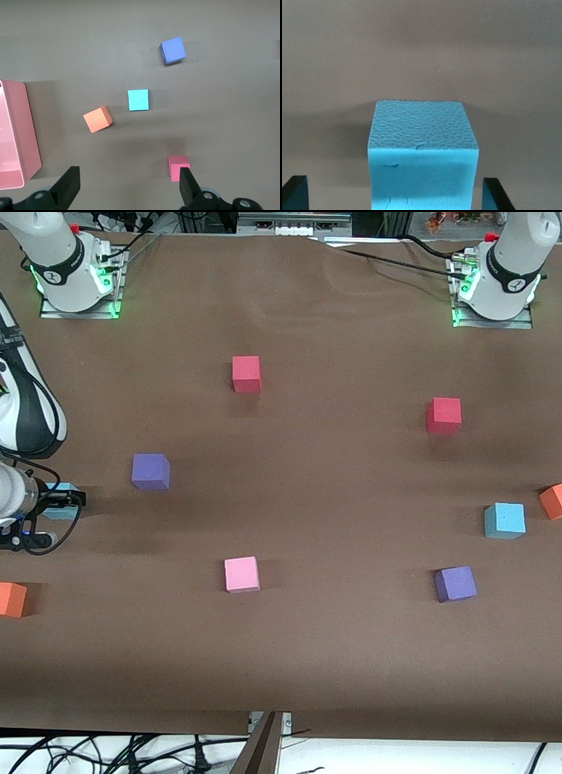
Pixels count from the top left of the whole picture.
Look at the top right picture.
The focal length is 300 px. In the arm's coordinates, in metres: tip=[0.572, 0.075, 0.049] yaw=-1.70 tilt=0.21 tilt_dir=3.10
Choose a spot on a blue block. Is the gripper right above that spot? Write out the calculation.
Blue block: pixel (422, 171)
Where the gripper would land: (397, 184)
Gap right in the image ~ 0.014 m
Gap up in the image ~ 0.010 m
Image right, in the arm's axes = (cos(yaw), sin(yaw)) = (cos(-1.70), sin(-1.70)) = (-0.129, -0.992)
Image up, in the arm's axes = (-sin(yaw), cos(yaw)) = (0.992, -0.129)
Move = gap right * image right + gap up * image up = 0.014 * (-0.129, -0.992) + 0.010 * (0.992, -0.129) = (0.008, -0.015) m
Target = tip + move = (0.572, 0.075) + (0.008, -0.015) = (0.580, 0.060) m
Length of the move = sqrt(0.008**2 + (-0.015)**2) = 0.017 m
Lined up (within 0.02 m)? 0.017 < 0.02, so yes
